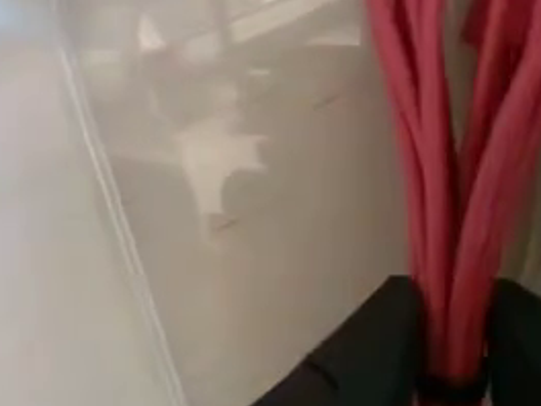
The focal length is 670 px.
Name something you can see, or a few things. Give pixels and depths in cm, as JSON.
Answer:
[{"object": "tub", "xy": [195, 167], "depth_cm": 11.5}]

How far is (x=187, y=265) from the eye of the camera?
118 millimetres

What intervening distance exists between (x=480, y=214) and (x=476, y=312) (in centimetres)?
1.4

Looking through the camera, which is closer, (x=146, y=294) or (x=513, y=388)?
(x=513, y=388)

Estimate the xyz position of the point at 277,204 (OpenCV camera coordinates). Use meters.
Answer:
(0.002, 0.000, 0.116)

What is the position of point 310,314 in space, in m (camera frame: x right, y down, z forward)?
(0.007, 0.020, 0.119)

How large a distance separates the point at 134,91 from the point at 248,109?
19 mm

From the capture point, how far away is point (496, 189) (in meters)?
0.09

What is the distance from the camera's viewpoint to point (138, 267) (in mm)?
118

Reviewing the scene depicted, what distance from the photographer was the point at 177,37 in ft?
0.37

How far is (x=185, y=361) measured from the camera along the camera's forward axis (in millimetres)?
121

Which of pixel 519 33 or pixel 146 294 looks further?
pixel 146 294

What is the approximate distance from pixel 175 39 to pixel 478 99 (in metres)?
0.05

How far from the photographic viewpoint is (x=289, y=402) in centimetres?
6.5

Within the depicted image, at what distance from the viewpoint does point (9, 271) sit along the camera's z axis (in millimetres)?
119

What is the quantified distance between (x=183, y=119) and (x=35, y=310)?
4.1cm

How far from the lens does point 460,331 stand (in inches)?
3.52
